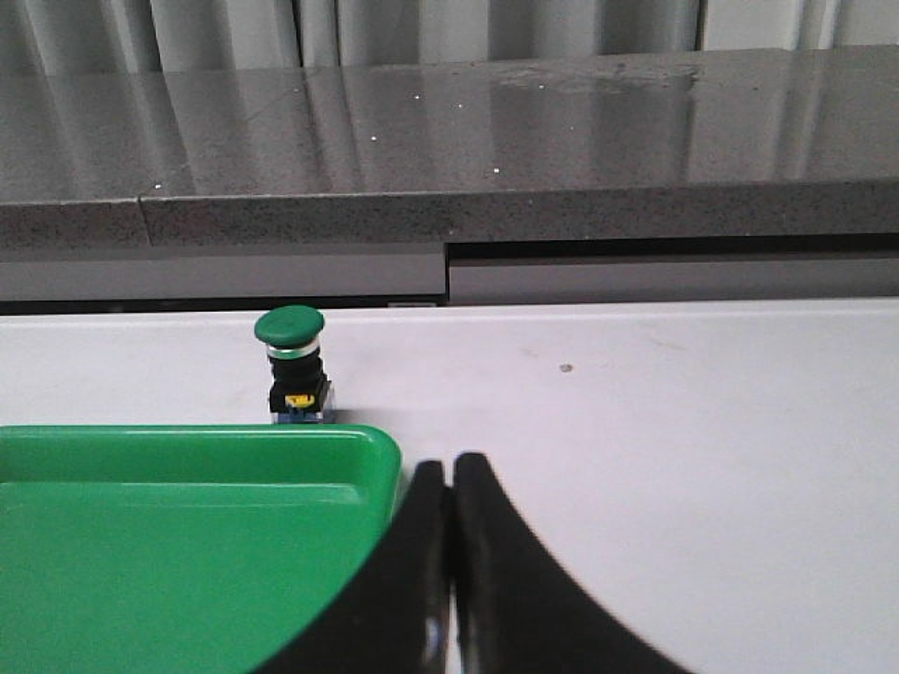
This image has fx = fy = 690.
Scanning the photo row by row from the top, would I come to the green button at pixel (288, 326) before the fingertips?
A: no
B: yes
B
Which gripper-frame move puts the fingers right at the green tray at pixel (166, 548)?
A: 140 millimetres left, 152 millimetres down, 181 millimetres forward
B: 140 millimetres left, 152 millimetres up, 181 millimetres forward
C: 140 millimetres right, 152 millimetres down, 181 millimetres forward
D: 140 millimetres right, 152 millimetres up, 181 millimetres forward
A
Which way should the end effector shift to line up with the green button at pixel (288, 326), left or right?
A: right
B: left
B
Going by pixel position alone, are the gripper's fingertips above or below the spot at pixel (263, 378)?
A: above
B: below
B
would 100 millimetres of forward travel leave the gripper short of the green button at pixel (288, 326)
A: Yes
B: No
A
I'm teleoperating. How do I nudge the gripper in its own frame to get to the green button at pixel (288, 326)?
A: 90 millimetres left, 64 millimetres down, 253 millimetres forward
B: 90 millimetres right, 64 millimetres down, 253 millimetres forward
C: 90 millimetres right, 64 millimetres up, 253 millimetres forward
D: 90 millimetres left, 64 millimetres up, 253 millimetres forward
A
